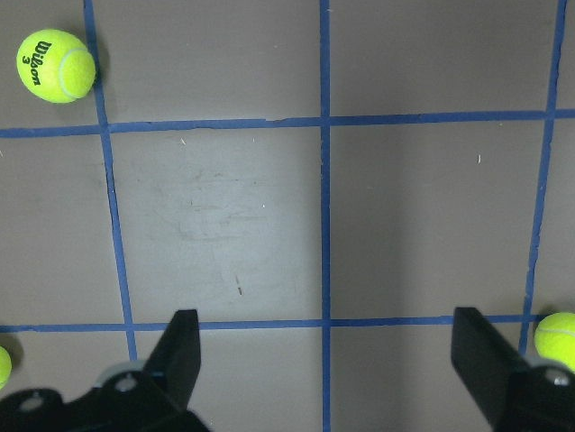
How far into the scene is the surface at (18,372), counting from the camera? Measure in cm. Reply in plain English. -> The depth is 53.3 cm.
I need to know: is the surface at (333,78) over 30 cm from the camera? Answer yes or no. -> Yes.
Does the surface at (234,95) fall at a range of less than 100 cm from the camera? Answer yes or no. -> Yes.
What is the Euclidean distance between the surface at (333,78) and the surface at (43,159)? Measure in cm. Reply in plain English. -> Just about 32.7 cm.
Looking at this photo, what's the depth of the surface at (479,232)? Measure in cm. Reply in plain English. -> It's 47.5 cm away.
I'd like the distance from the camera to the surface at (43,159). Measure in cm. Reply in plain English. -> Roughly 46.6 cm from the viewpoint.
